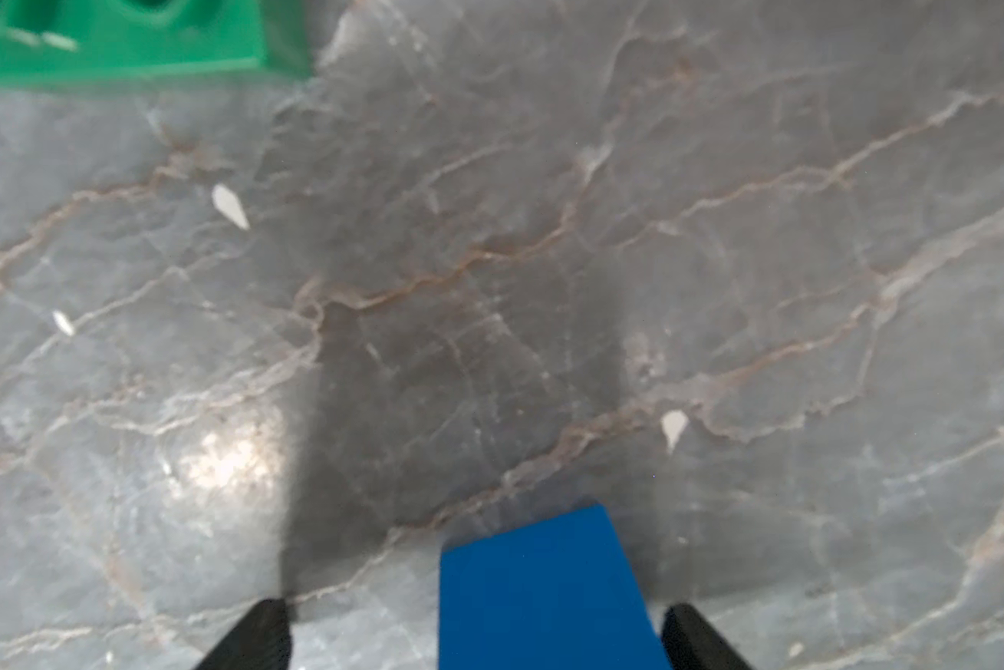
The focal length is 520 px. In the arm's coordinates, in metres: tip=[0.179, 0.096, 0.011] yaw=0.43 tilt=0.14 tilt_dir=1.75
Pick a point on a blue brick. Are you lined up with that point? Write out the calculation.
Blue brick: at (547, 636)
Going straight down, the gripper lands at: (484, 598)
Gap right in the image ≈ 0.008 m
Gap up in the image ≈ 0.016 m (as if seen from straight overhead; perspective puts the point's pixel below the landing spot)
Image right, in the arm's axes = (cos(yaw), sin(yaw)) = (cos(0.43), sin(0.43)) = (0.909, 0.417)
Image up, in the arm's axes = (-sin(yaw), cos(yaw)) = (-0.417, 0.909)
Move = gap right × image right + gap up × image up = 0.008 × (0.909, 0.417) + 0.016 × (-0.417, 0.909) = (0.001, 0.018) m
Goal = tip + move = (0.179, 0.096) + (0.001, 0.018) = (0.180, 0.114) m
Distance to move = √(0.001² + 0.018²) = 0.018 m
Lined up (within 0.02 m)? 0.018 < 0.02, so yes
